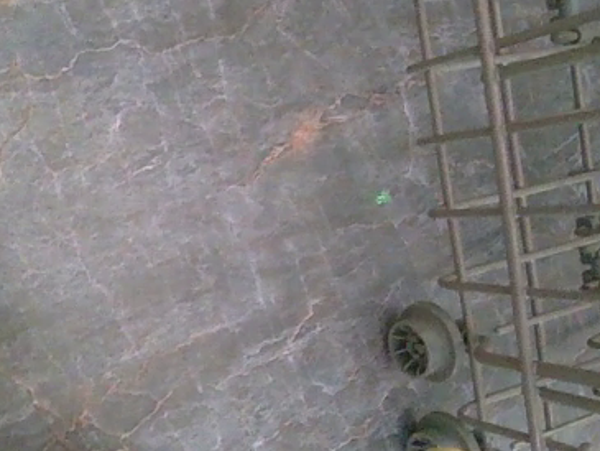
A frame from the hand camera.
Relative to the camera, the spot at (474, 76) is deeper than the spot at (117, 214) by eleven centimetres.
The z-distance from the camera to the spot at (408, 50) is thirty-one centimetres.
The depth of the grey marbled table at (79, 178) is twenty-two centimetres.
